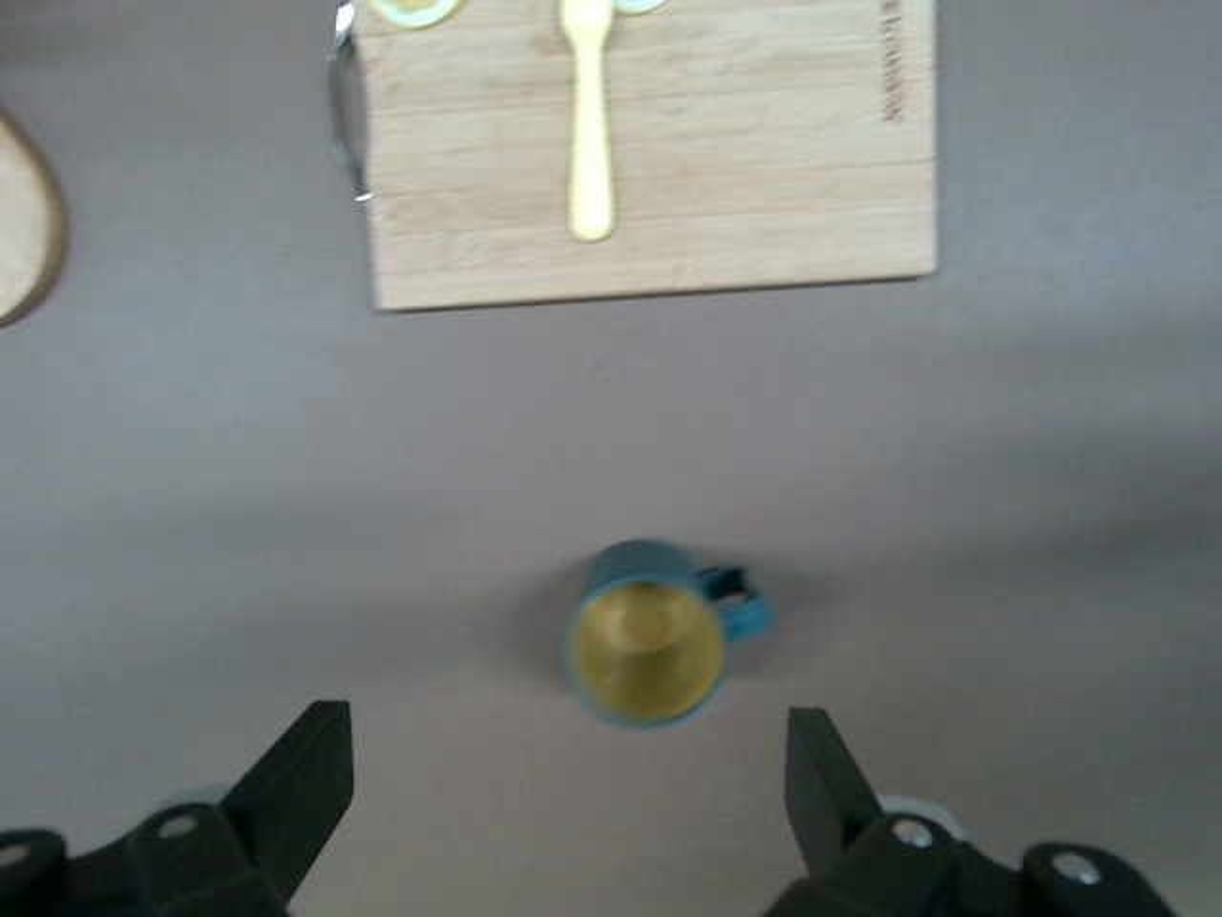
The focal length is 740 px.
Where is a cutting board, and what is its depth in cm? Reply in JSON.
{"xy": [774, 119], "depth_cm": 42.2}
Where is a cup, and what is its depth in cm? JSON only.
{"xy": [655, 619], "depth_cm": 44.8}
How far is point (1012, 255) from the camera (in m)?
0.44
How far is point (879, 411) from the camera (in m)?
0.46
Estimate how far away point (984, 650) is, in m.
0.47
